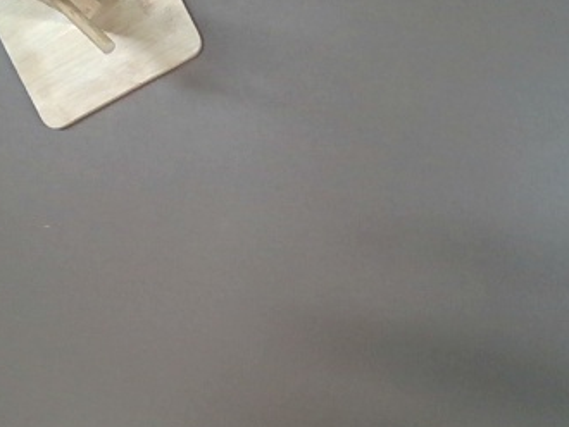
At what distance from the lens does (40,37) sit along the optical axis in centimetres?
58.1

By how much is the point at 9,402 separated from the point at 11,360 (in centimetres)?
4.2

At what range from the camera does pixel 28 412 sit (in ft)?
2.05

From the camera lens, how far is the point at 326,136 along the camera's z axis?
597 mm

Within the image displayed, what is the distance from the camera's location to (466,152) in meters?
0.60

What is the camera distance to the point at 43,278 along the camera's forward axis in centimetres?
61.1

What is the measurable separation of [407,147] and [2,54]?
1.228ft

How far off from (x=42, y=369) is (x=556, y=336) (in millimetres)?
474

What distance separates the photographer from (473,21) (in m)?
0.59

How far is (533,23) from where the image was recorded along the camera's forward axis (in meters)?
0.59

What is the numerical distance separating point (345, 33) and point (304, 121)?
0.08 metres

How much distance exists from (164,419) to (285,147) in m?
0.28

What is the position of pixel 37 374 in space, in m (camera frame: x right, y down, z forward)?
(-0.239, 0.156, 0.620)

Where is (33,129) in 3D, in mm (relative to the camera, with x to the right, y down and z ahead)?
(-231, -77, 598)

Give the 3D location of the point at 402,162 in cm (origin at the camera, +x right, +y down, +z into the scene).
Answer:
(10.2, -4.4, 59.8)

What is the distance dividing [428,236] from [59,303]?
34.5 centimetres

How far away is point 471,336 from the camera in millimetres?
612

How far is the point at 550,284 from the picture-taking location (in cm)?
60.7
